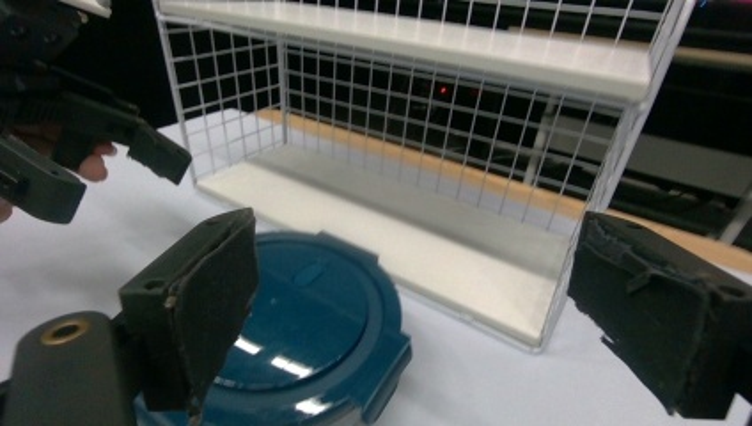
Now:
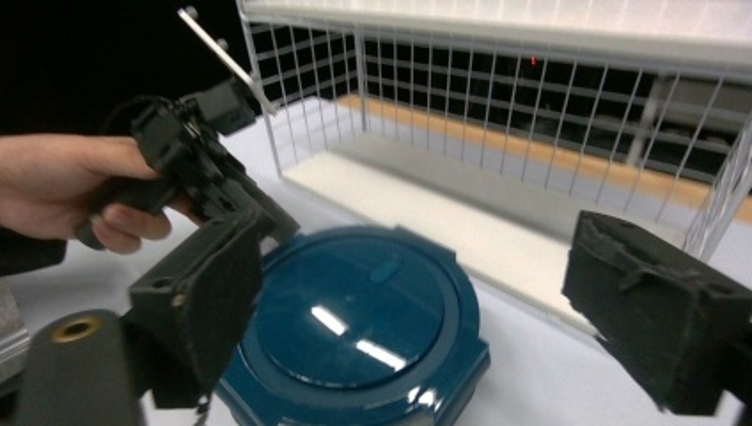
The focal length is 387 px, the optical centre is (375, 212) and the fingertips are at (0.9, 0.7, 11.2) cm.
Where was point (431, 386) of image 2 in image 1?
[356, 380]
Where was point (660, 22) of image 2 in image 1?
[547, 56]
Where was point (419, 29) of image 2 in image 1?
[342, 43]
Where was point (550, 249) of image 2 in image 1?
[463, 255]
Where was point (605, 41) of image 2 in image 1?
[505, 66]
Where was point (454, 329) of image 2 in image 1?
[378, 326]
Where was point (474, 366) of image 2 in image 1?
[397, 358]
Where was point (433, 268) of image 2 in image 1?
[357, 271]
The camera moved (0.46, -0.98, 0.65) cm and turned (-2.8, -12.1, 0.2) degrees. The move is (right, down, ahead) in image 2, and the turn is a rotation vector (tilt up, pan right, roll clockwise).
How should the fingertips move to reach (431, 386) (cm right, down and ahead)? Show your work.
Same point in image 1: (356, 380)
Lens distortion: small
Without the rotation = (356, 380) rotated by (2.8, 12.1, -0.2) degrees = (438, 360)
Shift in y = 360 - 386 = -26 px
Pixels from centre = 360 - 212 = 148 px
Depth = (focal length × move down - pixels from centre × move ahead) / shift = (387 × (-0.98) - 148 × 0.65) / (-26) = (-379.26 - 96.2) / (-26) = -475.46 / (-26) = 18.3 cm
Right of the camera = (x - centre x) × depth / focal length = (431 - 375) × 18.3 / 387 = 2.6 cm
Down from the camera = (y - centre y) × depth / focal length = (386 - 212) × 18.3 / 387 = 8.2 cm
From the fingertips = (right, down, depth) - fingertips = (2.6, 8.2, 18.3) - (0.9, 0.7, 11.2) = (1.7, 7.5, 7.1) cm
Would closing now pinch that exact spot? no
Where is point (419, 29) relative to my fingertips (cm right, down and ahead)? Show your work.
Same point in image 1: (342, 43)
Lens distortion: small
Without the rotation = (342, 43) rotated by (2.8, 12.1, -0.2) degrees = (424, 19)
Shift in y = 19 - 29 = -10 px
Pixels from centre = 19 - 212 = -193 px
Depth = (focal length × move down - pixels from centre × move ahead) / shift = (387 × (-0.98) - (-193) × 0.65) / (-10) = (-379.26 - (-125.45)) / (-10) = -253.81 / (-10) = 25.4 cm
Right of the camera = (x - centre x) × depth / focal length = (419 - 375) × 25.4 / 387 = 2.9 cm
Down from the camera = (y - centre y) × depth / focal length = (29 - 212) × 25.4 / 387 = -12.0 cm
From the fingertips = (right, down, depth) - fingertips = (2.9, -12.0, 25.4) - (0.9, 0.7, 11.2) = (2.0, -12.7, 14.2) cm
Would closing now pinch that exact spot? no
